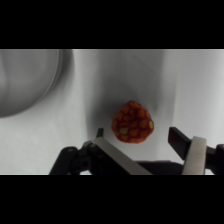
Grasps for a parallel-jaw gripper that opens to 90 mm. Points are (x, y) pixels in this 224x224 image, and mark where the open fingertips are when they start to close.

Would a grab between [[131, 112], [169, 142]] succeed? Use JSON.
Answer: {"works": false, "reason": "finger_hits_object"}

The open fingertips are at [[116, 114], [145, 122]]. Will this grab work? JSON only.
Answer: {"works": false, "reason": "too_narrow"}

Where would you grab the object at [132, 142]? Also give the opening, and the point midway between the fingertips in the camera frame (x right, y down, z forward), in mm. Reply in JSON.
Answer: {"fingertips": [[107, 133], [153, 109]], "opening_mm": 82, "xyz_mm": [28, 13, 193]}

